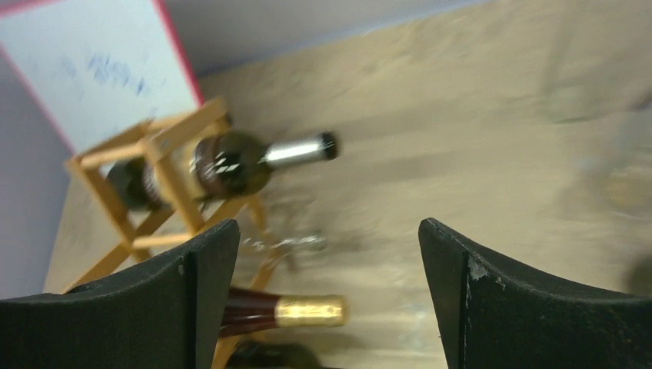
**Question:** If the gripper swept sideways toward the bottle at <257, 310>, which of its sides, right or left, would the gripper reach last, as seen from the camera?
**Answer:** Left.

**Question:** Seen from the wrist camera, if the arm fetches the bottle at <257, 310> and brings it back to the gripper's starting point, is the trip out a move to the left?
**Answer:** Yes.

